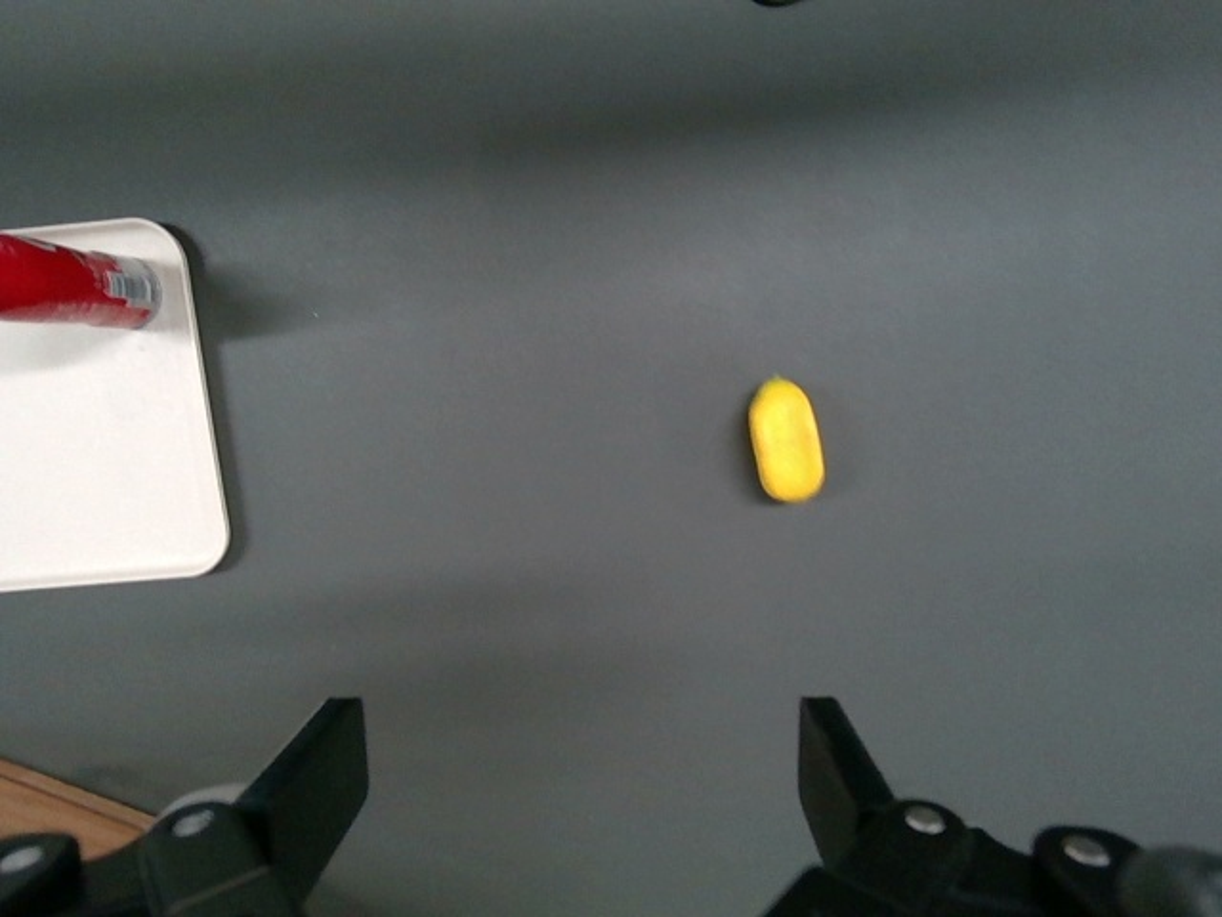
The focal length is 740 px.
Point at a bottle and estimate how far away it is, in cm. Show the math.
Position in the image: (48, 281)
Edges: (77, 322), (81, 252)
Size in the image = √((81 - 77)² + (322 - 252)²) = 70 px
True size ≈ 4.4 cm
Distance from the camera = focal length · true size / size in the image = 740 · 4.4 / 70 = 46.5 cm
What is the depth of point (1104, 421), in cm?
54.9
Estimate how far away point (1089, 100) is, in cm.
52.3
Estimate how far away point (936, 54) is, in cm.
52.0
